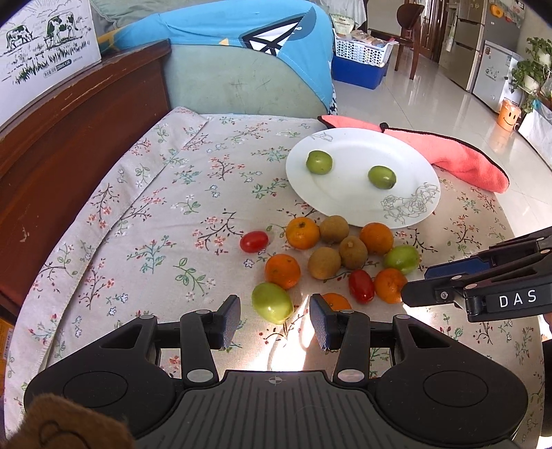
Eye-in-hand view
Query: Tell me how far into the scene point column 101, row 78 sits, measured from the camera. (in cm) Digits only.
Result: 22.0
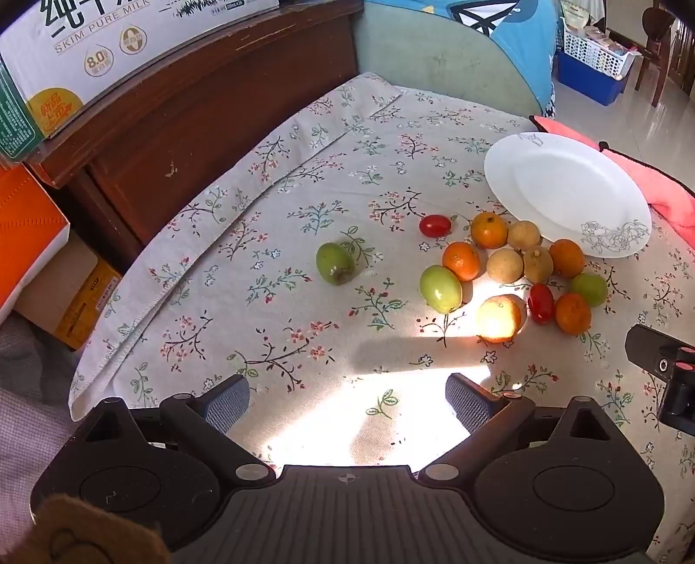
Query: Tell me how far into the scene point column 395, row 447 sits, measured from the camera. (in cm) Digits only.
Result: 18.7
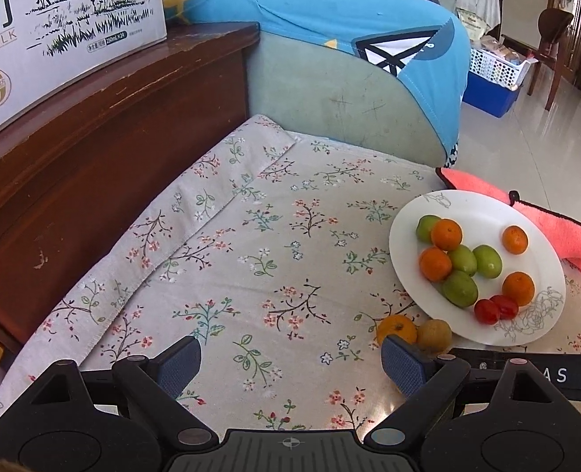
Query: Tell me how far into the scene point column 344, row 174 sits, measured from the camera. (in cm) Digits only.
Result: 42.3
